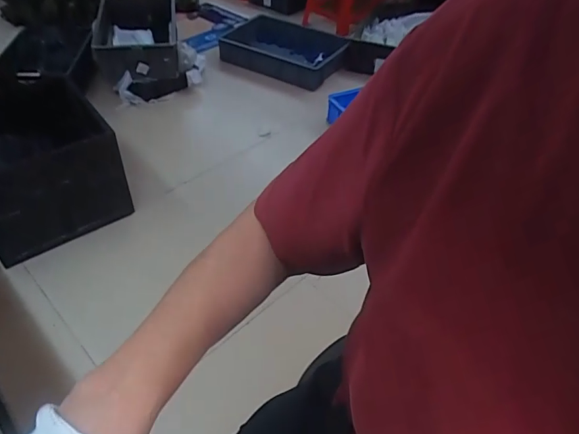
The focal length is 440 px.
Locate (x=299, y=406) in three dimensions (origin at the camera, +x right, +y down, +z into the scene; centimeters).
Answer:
(0.9, 18.8, 43.9)

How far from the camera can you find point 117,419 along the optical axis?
0.237m

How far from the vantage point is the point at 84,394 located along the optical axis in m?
0.242

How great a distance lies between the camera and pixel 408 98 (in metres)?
0.237

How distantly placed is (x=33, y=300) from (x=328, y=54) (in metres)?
1.871

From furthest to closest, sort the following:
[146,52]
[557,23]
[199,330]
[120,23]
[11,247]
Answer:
[120,23] > [146,52] > [11,247] > [199,330] > [557,23]

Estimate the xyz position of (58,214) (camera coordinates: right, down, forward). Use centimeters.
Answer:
(-70.1, -0.9, 128.1)

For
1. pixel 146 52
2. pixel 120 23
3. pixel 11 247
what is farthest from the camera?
pixel 120 23

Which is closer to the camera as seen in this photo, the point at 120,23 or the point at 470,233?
the point at 470,233

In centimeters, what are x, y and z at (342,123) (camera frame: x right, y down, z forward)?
(3.6, -6.5, 30.8)

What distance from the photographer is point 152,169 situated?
150.7 centimetres

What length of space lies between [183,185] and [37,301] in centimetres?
61.9

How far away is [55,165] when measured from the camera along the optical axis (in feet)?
3.951

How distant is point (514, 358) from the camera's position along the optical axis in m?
0.208

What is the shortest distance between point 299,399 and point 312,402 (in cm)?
3.6

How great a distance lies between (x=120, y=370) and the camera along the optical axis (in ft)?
0.836

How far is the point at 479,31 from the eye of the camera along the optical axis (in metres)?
0.207

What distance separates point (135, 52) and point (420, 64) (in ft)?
5.724

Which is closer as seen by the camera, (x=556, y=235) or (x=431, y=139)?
(x=556, y=235)

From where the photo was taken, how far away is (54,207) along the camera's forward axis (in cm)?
126.3

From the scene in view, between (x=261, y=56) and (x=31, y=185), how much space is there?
1.435 m

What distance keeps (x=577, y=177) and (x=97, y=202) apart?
1357 mm

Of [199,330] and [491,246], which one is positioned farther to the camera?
[199,330]
